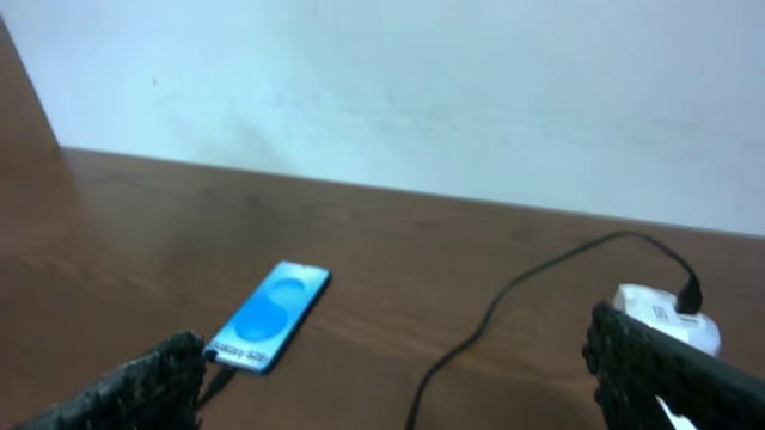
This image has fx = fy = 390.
Q1. Is the phone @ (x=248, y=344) beyond where the jaws end up after a 30 centimeters advance along their pointing direction?
A1. No

Q2. How far is the phone laterally from where the fingertips are?
A2. Left 13.0 centimeters

